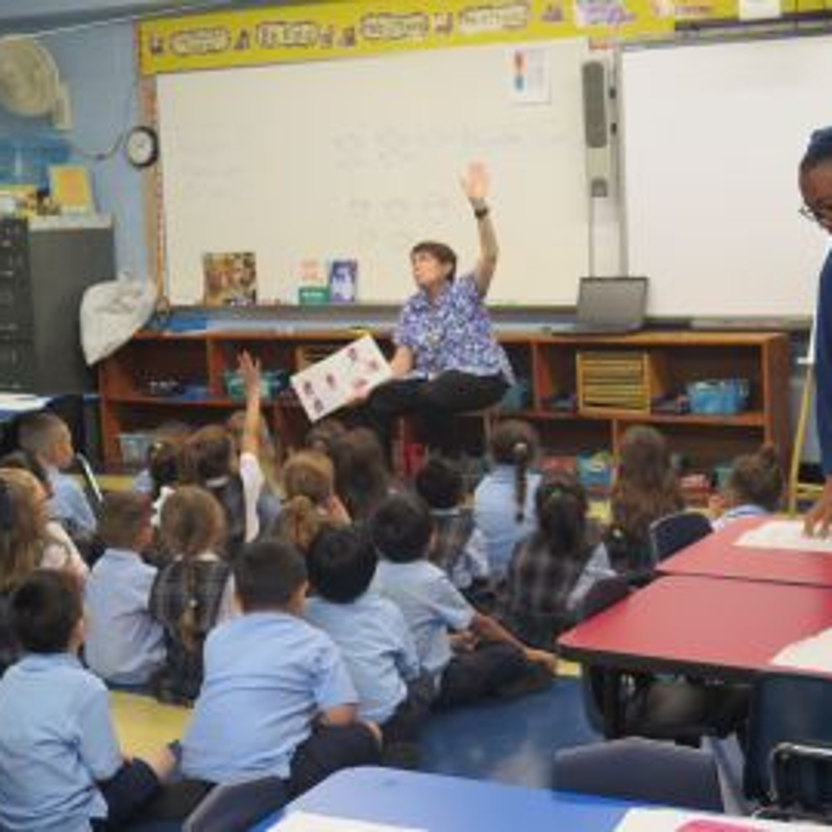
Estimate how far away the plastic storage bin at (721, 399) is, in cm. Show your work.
Opposite edges: (685, 395), (749, 395)
True size: about 31.4 cm
Apparent size = 749 - 685 = 64 px
Focal length: about 1600 px
Distance = focal length * true size / apparent size = 1600 * 31.4 / 64 = 785.0 cm
